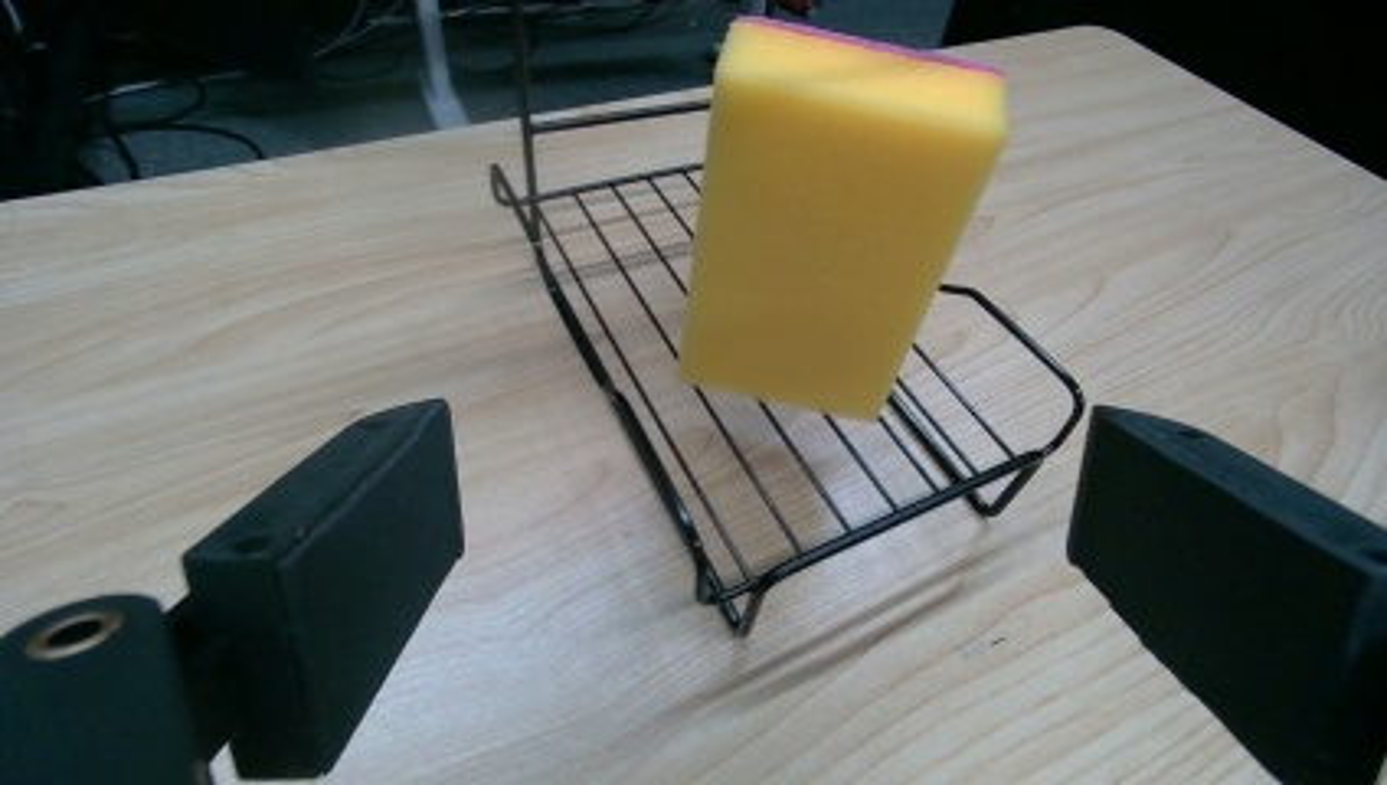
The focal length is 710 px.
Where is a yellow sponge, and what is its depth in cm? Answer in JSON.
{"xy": [858, 122], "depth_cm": 16.2}
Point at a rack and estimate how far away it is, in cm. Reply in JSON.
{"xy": [783, 482], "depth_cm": 26.3}
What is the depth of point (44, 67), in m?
1.331
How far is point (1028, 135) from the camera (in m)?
0.451
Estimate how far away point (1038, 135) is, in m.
0.452
